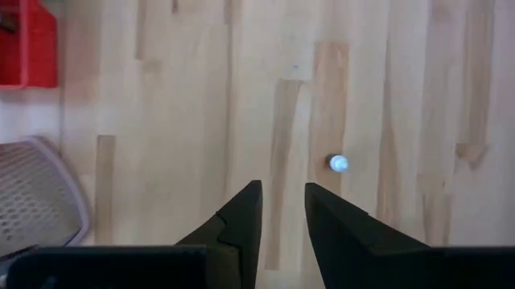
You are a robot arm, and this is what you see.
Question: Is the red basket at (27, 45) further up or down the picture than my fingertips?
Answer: up

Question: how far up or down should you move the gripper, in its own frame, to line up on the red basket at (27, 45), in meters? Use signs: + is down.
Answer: -0.064

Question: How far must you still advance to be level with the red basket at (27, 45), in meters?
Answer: 0.194

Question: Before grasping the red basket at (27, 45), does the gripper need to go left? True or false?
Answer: true

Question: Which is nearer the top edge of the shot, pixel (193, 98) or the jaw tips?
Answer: pixel (193, 98)

